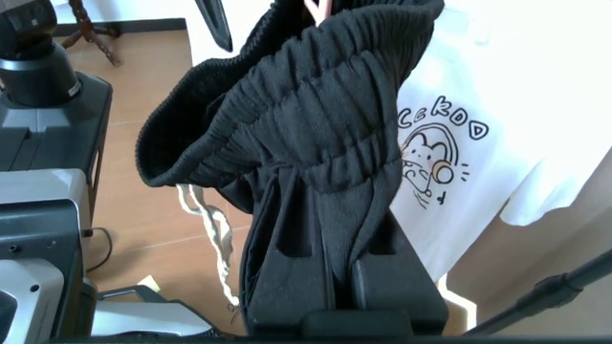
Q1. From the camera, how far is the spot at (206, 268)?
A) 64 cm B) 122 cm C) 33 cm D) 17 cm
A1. B

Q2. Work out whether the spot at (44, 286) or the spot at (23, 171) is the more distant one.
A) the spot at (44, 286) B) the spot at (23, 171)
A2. B

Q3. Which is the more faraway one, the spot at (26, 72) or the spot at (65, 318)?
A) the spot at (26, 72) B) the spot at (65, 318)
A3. A

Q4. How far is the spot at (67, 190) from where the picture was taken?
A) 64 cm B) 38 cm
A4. B

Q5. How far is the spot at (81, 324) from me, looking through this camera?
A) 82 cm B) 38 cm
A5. B

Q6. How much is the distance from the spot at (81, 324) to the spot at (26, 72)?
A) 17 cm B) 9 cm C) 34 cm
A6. C

